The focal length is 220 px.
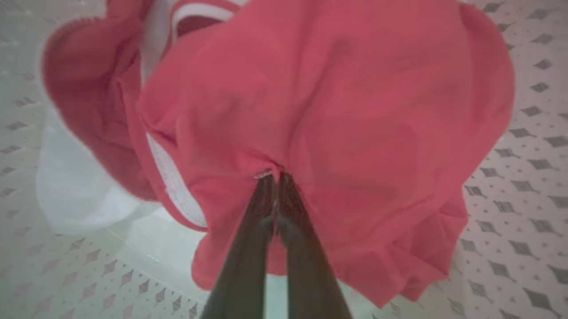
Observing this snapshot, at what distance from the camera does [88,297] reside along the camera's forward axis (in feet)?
0.42

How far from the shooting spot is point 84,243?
138 mm

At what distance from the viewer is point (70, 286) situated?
12.5 cm

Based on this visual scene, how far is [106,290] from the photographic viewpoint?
138 mm

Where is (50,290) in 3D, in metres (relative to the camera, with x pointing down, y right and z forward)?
(0.081, -0.134, 0.116)

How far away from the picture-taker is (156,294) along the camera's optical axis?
15.5 cm

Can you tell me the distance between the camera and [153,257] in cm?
15.7

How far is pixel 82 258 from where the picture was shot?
13.5 cm

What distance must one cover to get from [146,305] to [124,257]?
0.125 feet

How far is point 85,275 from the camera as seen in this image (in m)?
0.13

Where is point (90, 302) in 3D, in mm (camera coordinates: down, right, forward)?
(96, -121, 128)

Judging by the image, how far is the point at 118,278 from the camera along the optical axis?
0.15m

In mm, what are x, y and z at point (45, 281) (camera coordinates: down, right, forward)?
(76, -137, 115)

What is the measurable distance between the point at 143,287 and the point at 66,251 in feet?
0.18

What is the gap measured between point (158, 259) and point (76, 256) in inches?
1.94
